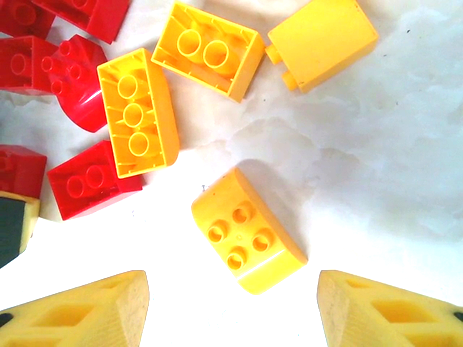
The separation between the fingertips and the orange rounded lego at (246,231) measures 4.5 cm.
